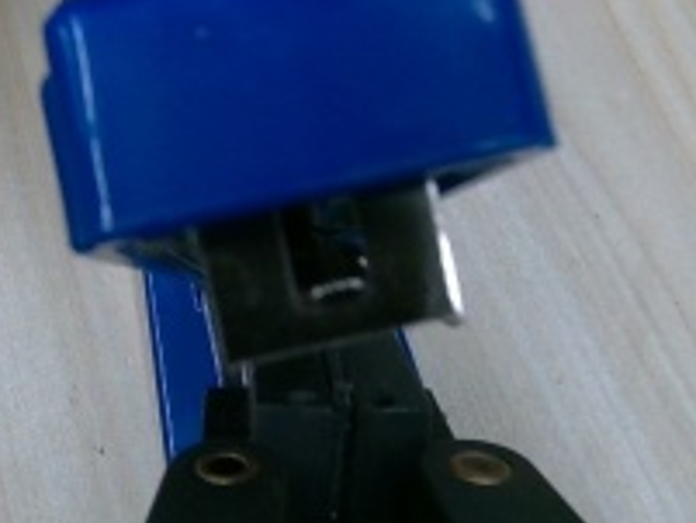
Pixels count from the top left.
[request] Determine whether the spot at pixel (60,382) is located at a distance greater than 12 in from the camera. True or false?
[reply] False
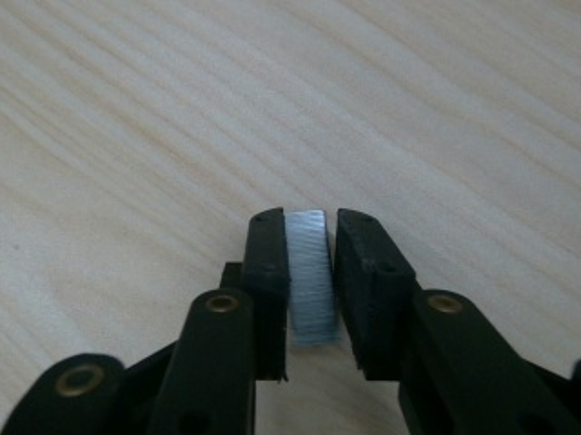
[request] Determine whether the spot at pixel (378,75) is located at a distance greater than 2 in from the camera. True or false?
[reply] True
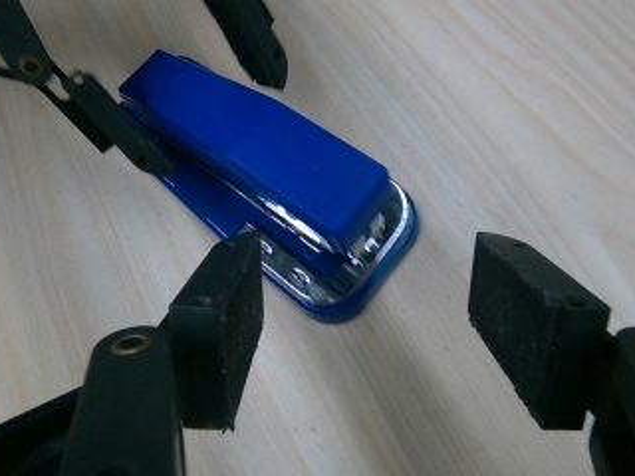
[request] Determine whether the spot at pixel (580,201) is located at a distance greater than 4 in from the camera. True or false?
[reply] True
